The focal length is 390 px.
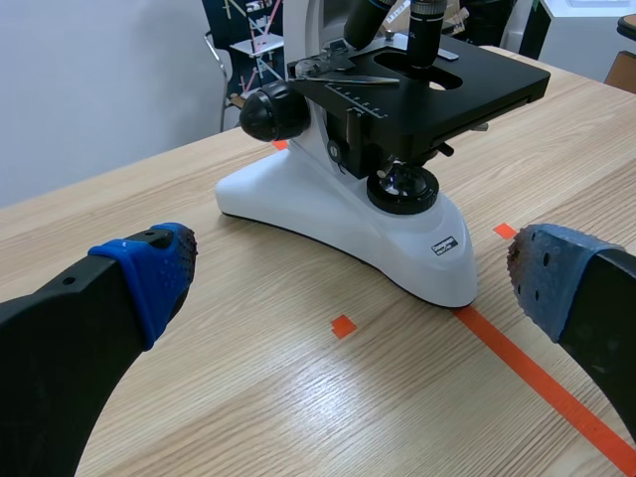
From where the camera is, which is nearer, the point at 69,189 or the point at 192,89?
the point at 69,189

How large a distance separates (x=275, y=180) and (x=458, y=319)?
0.228 metres

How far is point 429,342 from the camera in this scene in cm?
33.5

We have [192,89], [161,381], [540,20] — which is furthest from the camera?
[540,20]

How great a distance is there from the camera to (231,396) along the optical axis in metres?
0.310

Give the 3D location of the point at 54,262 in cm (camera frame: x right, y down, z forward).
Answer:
(-29.3, 1.9, 42.5)

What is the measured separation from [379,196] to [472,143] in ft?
0.933

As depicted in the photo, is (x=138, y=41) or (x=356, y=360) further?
(x=138, y=41)

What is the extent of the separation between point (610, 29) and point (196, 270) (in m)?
2.230

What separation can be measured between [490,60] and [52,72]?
1.300m

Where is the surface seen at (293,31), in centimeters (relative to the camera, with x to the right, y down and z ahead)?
(-2.3, -18.1, 32.8)

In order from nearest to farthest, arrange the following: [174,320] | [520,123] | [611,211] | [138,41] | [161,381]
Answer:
[161,381]
[174,320]
[611,211]
[520,123]
[138,41]

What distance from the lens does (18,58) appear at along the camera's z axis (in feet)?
3.528

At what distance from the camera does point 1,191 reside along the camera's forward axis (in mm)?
1138

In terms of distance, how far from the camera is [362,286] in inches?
15.01

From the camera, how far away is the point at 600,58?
1.854 metres

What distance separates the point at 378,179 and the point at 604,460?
26.8cm

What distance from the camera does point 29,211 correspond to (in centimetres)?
49.5

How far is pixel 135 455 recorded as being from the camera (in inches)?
11.10

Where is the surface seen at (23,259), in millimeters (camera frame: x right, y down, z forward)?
(-332, 16, 431)

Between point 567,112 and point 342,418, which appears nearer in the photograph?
point 342,418

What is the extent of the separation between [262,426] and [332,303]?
125 mm

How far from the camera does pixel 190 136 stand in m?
1.484
